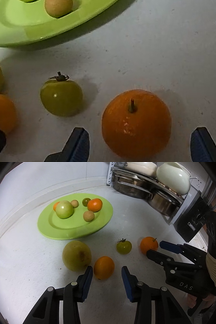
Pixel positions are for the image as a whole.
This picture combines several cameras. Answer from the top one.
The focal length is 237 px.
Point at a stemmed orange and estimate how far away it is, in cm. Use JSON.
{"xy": [136, 124], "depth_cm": 11.9}
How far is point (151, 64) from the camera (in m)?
0.185
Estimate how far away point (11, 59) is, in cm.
20.9
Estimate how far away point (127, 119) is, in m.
0.120
